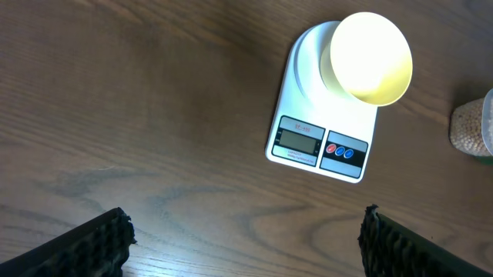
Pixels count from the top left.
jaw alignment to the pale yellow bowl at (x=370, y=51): right: 6.6 inches and up: 1.2 inches
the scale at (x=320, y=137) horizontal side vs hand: right
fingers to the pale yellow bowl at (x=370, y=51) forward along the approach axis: 11.4 inches
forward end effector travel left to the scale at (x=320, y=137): 9.5 inches
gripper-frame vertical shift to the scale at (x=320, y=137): down: 3.1 inches
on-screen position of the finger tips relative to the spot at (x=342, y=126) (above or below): below
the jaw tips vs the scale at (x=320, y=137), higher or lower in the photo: lower
